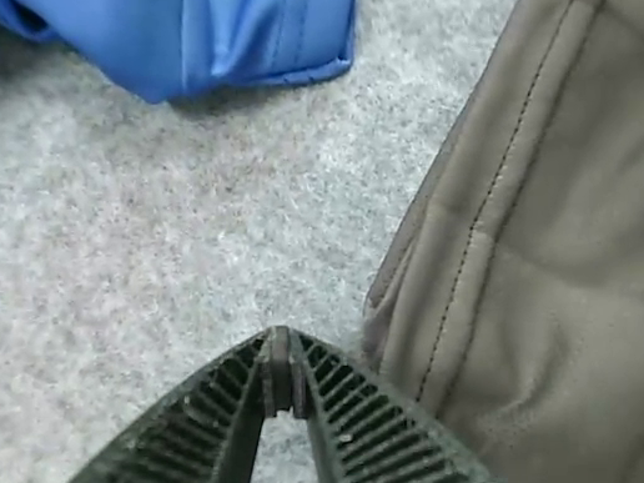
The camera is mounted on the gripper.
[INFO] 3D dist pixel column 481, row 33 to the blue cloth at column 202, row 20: 7.0 centimetres
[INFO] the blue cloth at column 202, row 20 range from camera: 13.6 centimetres
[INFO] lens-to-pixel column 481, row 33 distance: 14.7 centimetres
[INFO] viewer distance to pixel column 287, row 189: 14.6 centimetres
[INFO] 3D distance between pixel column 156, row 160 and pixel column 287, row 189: 3.6 centimetres
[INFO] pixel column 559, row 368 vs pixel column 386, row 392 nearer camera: pixel column 386, row 392
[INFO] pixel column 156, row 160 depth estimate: 15.2 centimetres
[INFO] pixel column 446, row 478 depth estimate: 8.3 centimetres
